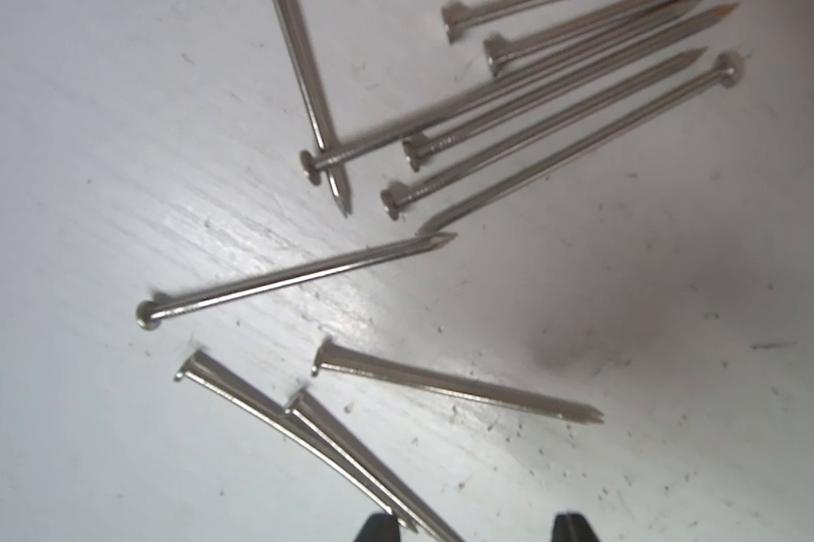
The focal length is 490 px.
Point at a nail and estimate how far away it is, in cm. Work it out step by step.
Position in the image: (338, 358)
Edge pixels: (315, 356), (592, 406)
Apparent size = √((592 − 315)² + (406 − 356)²) = 281 px
True size ≈ 7.1 cm
Distance = focal length × true size / apparent size = 490 × 7.1 / 281 = 12.4 cm
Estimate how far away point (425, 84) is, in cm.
10.4
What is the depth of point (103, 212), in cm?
11.0
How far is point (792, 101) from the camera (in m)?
0.107
